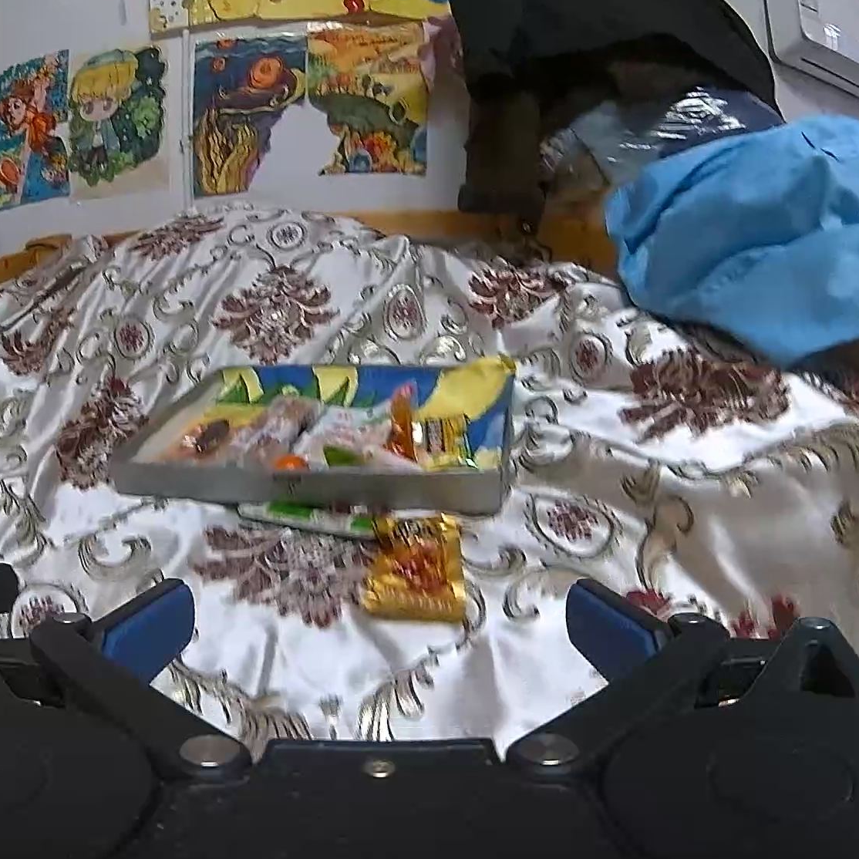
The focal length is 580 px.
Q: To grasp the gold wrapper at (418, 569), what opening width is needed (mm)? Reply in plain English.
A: About 61 mm across.
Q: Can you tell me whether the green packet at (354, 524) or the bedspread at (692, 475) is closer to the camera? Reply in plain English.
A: Pretty sure it's the bedspread.
